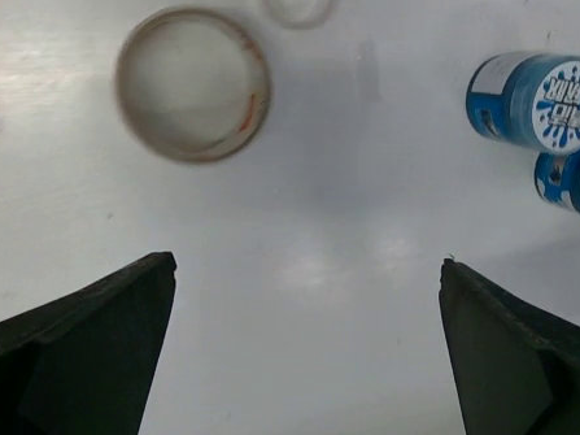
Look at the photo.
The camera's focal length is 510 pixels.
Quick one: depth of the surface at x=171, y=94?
The estimated depth of the surface at x=171, y=94 from the camera is 0.32 metres.
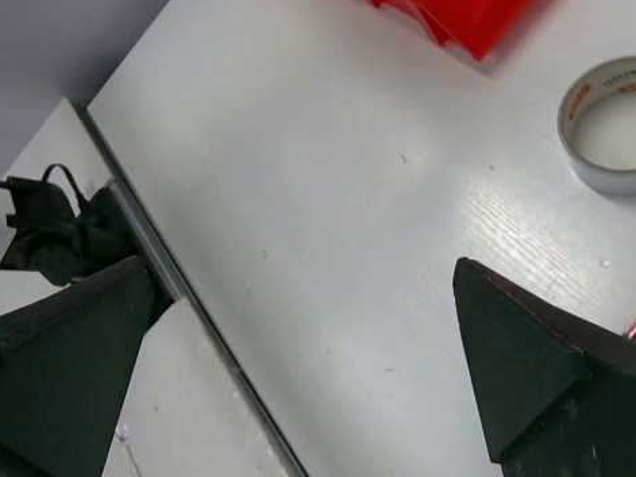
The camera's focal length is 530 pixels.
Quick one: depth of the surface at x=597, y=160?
The estimated depth of the surface at x=597, y=160 from the camera is 0.38 metres.
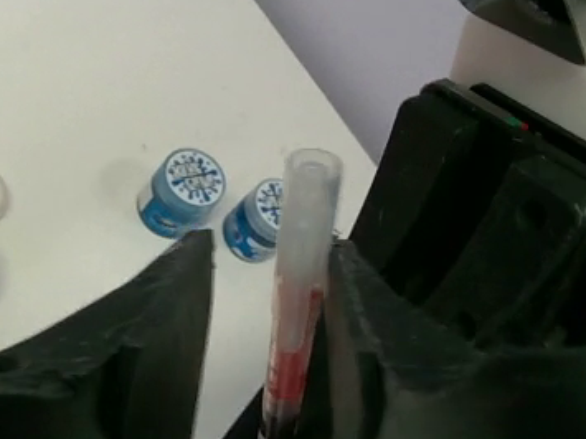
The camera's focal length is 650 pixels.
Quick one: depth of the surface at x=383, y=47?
The estimated depth of the surface at x=383, y=47 from the camera is 0.84 metres.
